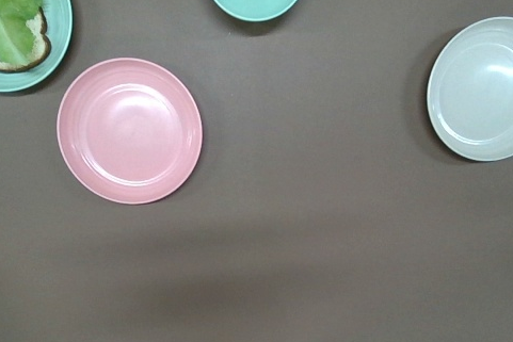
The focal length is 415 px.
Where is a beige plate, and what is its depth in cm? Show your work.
Location: (494, 87)
Edge pixels: (495, 17), (495, 160)
Apparent size = 160 - 17 = 143 px
Actual size: about 19.6 cm
Distance = focal length * actual size / apparent size = 415 * 19.6 / 143 = 56.9 cm
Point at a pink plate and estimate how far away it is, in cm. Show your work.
Location: (129, 130)
Edge pixels: (76, 78), (182, 184)
Apparent size = sqrt((182 - 76)^2 + (184 - 78)^2) = 150 px
Actual size: about 20.1 cm
Distance = focal length * actual size / apparent size = 415 * 20.1 / 150 = 55.6 cm
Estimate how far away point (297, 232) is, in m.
0.631
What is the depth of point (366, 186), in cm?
62.2
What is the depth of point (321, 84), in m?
0.589
